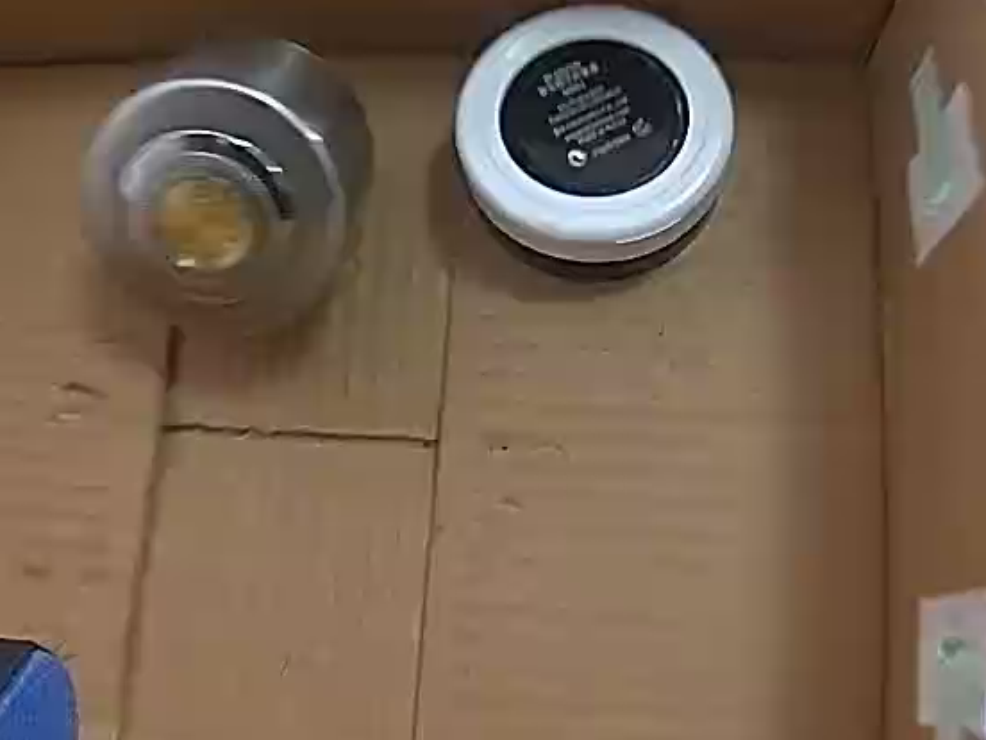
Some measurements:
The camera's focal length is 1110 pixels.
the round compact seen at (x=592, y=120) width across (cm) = 6.8
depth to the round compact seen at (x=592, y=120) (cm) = 26.9
